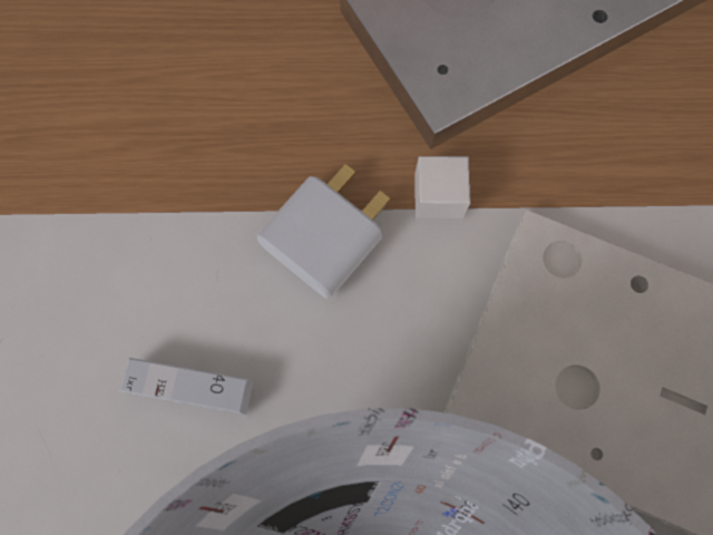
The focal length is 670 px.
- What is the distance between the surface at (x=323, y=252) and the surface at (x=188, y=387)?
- Approx. 8.6 cm.
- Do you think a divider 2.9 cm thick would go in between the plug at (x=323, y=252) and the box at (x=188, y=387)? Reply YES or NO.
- YES.
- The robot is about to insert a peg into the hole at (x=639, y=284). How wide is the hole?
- Approx. 0.9 cm.
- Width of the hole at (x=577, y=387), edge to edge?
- Approx. 2.0 cm.
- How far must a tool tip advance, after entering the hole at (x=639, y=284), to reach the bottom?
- Approx. 0.9 cm.
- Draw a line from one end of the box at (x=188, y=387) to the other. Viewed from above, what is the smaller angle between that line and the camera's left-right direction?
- Approx. 10 degrees.
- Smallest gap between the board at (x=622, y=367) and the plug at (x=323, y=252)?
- Approx. 5.9 cm.
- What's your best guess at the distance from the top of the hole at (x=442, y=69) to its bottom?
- Approx. 0.5 cm.
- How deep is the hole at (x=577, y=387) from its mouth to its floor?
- Approx. 0.6 cm.
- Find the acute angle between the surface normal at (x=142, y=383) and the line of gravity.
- Approx. 0 degrees.
